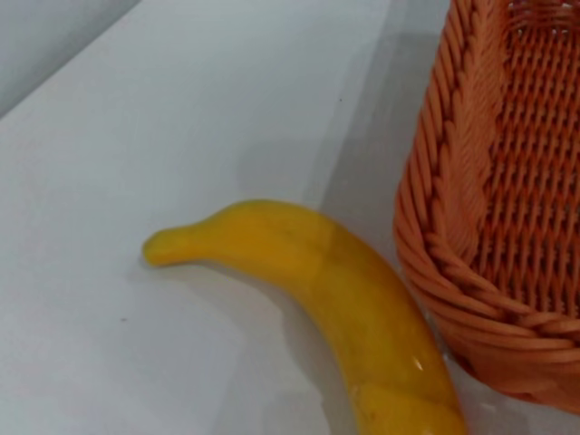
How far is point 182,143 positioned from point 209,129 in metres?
0.02

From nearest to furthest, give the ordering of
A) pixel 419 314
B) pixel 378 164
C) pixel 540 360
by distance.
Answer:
1. pixel 540 360
2. pixel 419 314
3. pixel 378 164

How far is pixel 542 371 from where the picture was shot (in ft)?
0.51

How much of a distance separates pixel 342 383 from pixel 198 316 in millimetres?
68

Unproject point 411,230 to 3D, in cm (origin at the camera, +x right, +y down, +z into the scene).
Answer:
(3.8, 0.3, 16.6)

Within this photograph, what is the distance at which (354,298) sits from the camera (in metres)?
0.21

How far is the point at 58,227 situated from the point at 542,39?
0.30 meters

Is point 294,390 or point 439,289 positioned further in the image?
point 294,390

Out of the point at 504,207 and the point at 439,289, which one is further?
the point at 504,207

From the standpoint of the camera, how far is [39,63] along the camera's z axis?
34.0cm

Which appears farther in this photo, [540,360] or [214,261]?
[214,261]

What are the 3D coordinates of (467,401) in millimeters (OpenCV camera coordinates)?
(73, 72, 222)

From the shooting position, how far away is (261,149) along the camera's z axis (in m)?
0.30

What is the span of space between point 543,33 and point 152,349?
0.29 m

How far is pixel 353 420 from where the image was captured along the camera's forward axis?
0.716 feet

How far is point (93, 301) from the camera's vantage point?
248 millimetres

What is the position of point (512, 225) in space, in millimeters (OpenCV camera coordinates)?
(108, 3, 264)

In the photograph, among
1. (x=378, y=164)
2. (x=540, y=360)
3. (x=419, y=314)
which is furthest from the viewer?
(x=378, y=164)

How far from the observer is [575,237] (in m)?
0.26

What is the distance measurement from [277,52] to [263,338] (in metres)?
0.19

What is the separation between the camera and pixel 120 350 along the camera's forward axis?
0.770ft

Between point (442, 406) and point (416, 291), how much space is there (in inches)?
1.93

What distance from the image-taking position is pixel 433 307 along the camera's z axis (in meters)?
0.16
